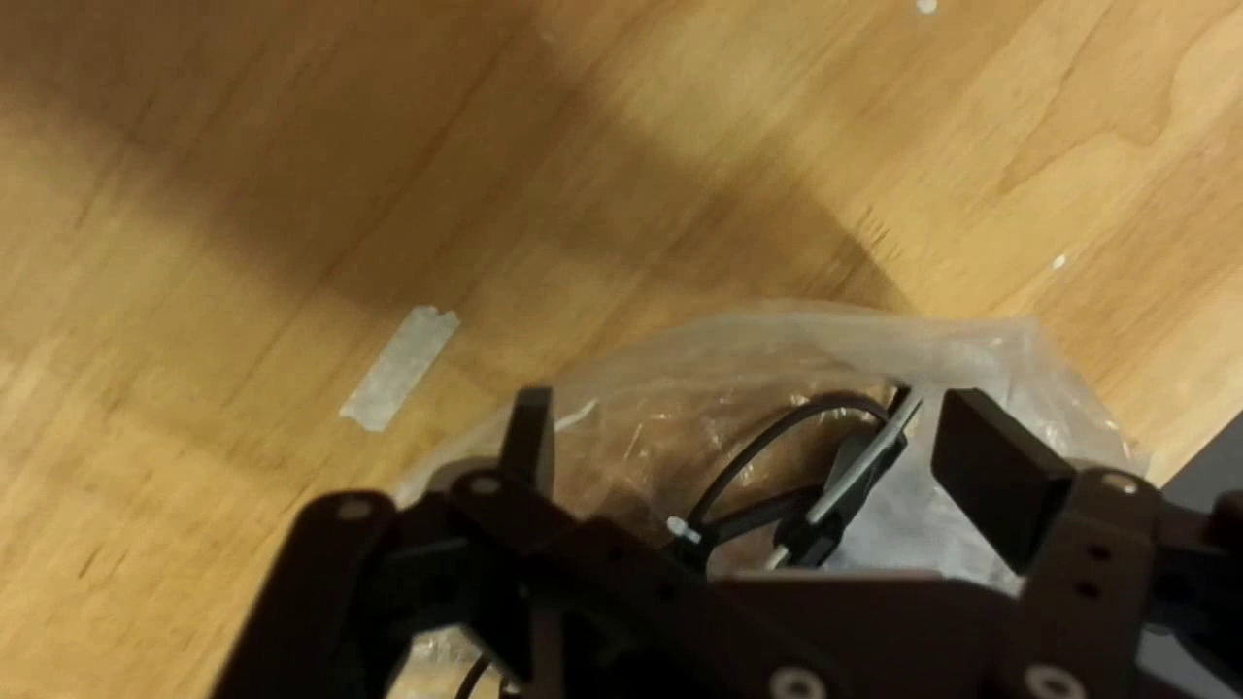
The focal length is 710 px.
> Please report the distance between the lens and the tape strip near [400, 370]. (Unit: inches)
Looks like 8.0 in.
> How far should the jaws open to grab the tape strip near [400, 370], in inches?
Just about 0.5 in.
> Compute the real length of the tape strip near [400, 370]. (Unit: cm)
Around 4.1 cm long.
